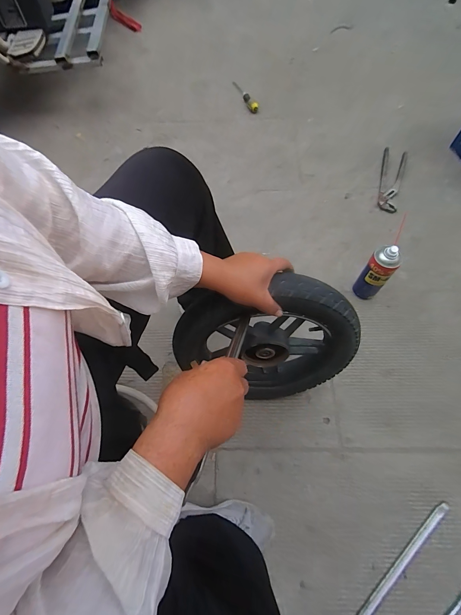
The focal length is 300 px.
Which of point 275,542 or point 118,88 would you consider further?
point 118,88

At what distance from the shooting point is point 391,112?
1.164 metres

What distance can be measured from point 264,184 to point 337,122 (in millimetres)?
467

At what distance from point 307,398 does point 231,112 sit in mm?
1150

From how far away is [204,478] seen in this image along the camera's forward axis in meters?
0.638

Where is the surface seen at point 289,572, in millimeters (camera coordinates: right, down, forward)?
(112, 503, 568)

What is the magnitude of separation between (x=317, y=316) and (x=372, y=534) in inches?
18.42

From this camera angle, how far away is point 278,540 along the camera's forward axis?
22.92 inches

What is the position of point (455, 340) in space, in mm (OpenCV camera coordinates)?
(584, 87, 776)

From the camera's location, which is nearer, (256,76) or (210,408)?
(210,408)

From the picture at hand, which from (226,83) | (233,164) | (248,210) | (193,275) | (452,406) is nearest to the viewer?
(193,275)

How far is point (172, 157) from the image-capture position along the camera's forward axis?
1.316 feet

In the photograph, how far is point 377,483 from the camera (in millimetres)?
629

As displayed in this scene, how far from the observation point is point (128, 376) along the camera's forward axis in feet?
2.400

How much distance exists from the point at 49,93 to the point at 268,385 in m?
1.541

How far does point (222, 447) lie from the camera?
66.5cm

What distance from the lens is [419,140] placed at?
1094mm

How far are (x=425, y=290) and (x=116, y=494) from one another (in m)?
0.892

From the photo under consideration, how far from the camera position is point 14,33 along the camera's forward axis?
117.2cm

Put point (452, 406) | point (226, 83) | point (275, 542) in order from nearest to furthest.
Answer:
point (275, 542), point (452, 406), point (226, 83)

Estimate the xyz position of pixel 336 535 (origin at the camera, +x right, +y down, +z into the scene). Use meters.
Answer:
(0.210, 0.451, 0.591)

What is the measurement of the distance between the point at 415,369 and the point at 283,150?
2.823 feet

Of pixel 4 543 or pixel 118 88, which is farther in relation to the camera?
pixel 118 88
